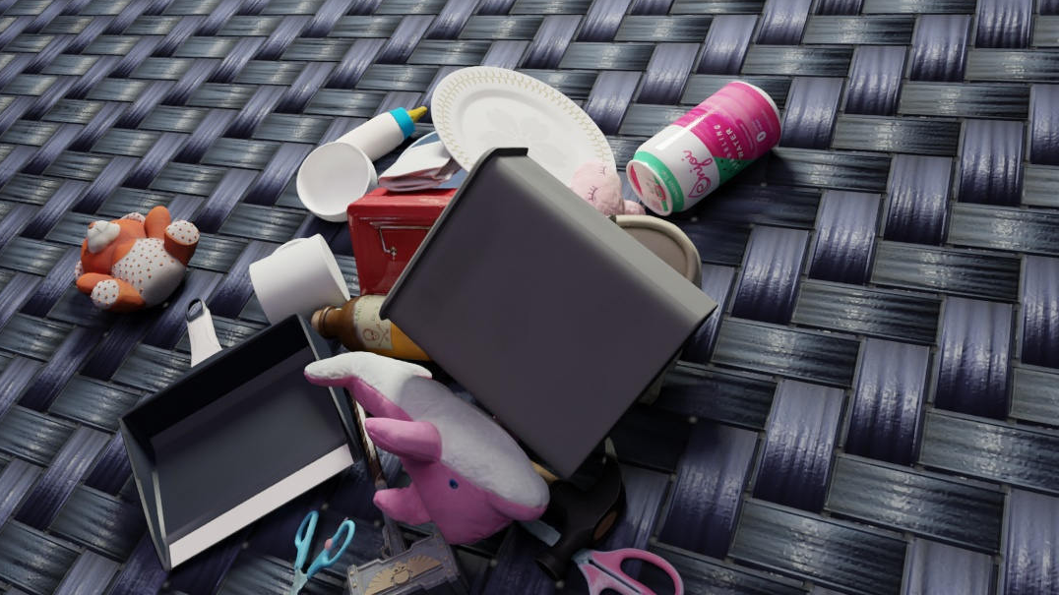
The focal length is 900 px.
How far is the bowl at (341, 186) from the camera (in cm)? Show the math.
Edges: (359, 149), (308, 210)
Actual size ≈ 10.5 cm
Size in the image = sqrt((359 - 308)^2 + (210 - 149)^2) = 80 px
Distance = focal length * actual size / size in the image = 900 * 10.5 / 80 = 118.1 cm
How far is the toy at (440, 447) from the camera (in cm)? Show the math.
Edges: (323, 358), (498, 532)
Actual size ≈ 22.4 cm
Size in the image = sqrt((498 - 323)^2 + (532 - 358)^2) = 247 px
Distance = focal length * actual size / size in the image = 900 * 22.4 / 247 = 81.6 cm
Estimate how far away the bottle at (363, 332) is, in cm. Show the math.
Edges: (315, 330), (421, 349)
Actual size ≈ 11.9 cm
Size in the image = sqrt((421 - 315)^2 + (349 - 330)^2) = 108 px
Distance = focal length * actual size / size in the image = 900 * 11.9 / 108 = 99.2 cm
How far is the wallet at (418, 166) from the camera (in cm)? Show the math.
Edges: (379, 185), (455, 160)
Actual size ≈ 9.3 cm
Size in the image = sqrt((455 - 379)^2 + (185 - 160)^2) = 80 px
Distance = focal length * actual size / size in the image = 900 * 9.3 / 80 = 104.6 cm
